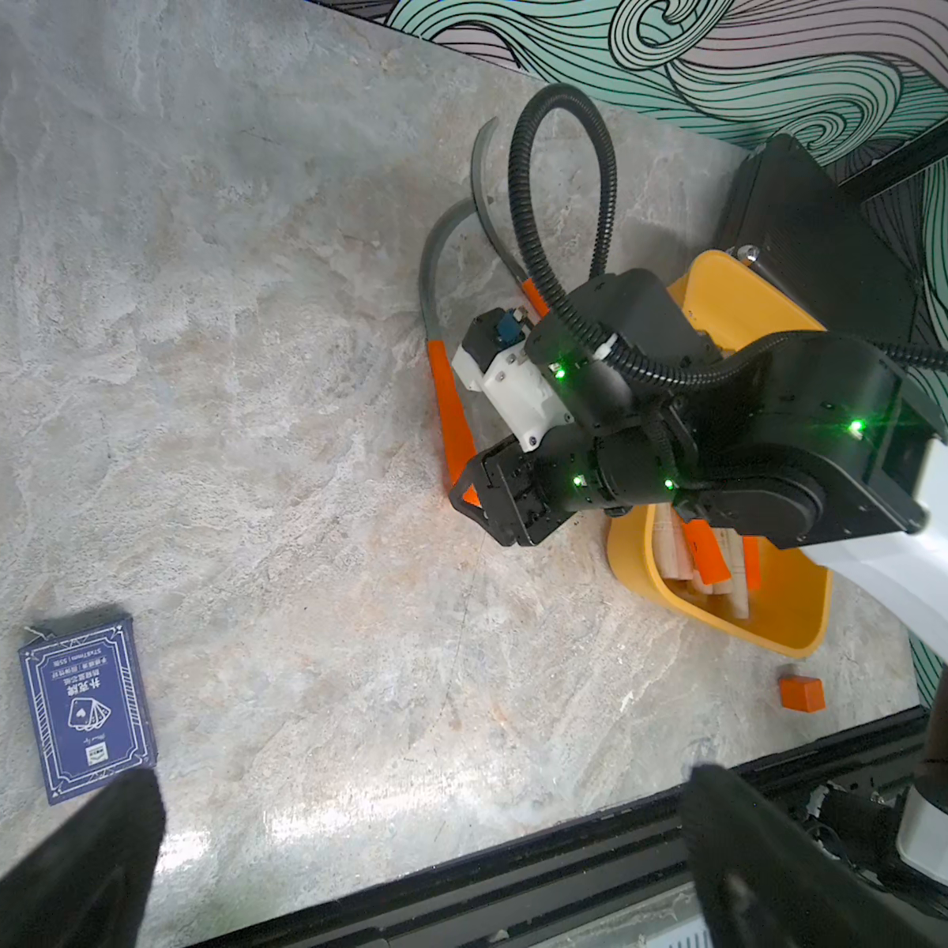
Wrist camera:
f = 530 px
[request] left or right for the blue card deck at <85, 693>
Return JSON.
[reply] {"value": "left"}
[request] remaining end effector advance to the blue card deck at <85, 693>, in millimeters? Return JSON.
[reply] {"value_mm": 180}
